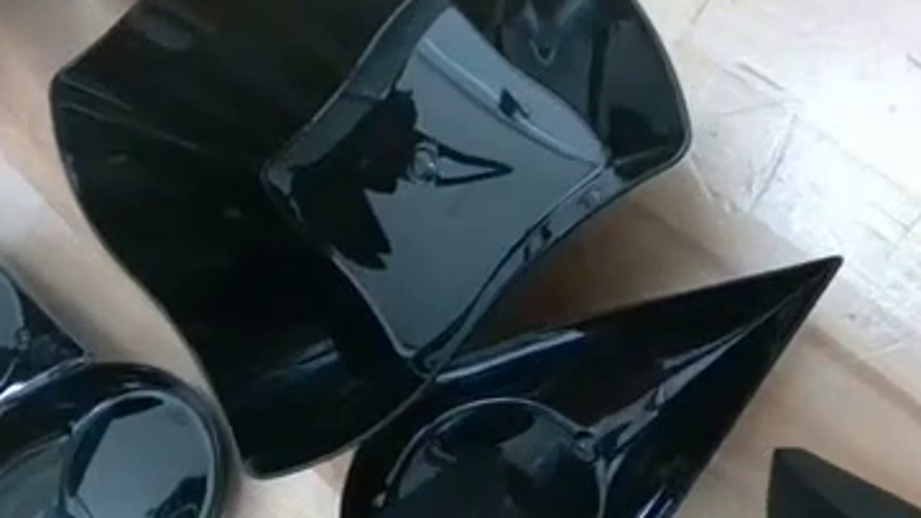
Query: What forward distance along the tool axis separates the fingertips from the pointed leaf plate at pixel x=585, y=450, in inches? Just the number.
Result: 1.0
